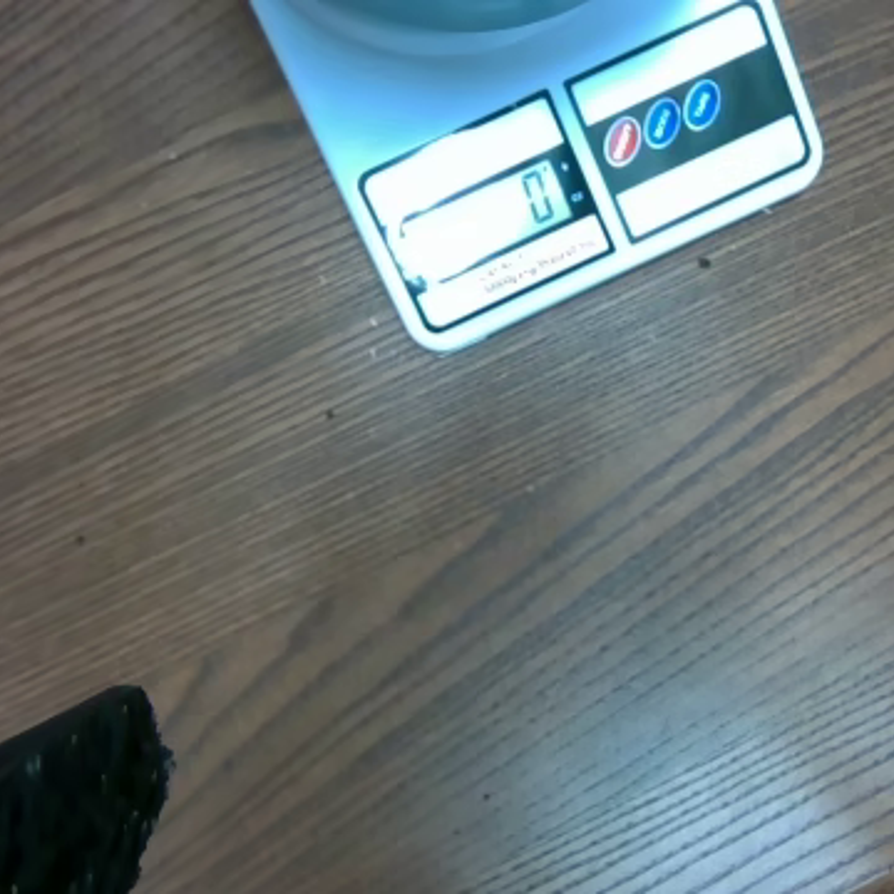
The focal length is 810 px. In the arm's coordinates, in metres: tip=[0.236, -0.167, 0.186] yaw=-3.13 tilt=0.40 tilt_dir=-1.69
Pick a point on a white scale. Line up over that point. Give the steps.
White scale: at (542, 157)
Going straight down, the gripper lands at: (526, 510)
Offset right in the image ~ 0.004 m
Offset up in the image ~ 0.117 m
Image right, in the arm's axes = (cos(yaw), sin(yaw)) = (cos(-3.13), sin(-3.13)) = (-1.000, -0.012)
Image up, in the arm's axes = (-sin(yaw), cos(yaw)) = (0.012, -1.000)
Move = offset right * image right + offset up * image up = 0.004 * (-1.000, -0.012) + 0.117 * (0.012, -1.000) = (-0.003, -0.117) m
Target = tip + move = (0.236, -0.167) + (-0.003, -0.117) = (0.233, -0.284) m
Distance to move = sqrt((-0.003)**2 + (-0.117)**2) = 0.117 m
Already lined up (within 0.02 m)? 0.117 >= 0.02, so no
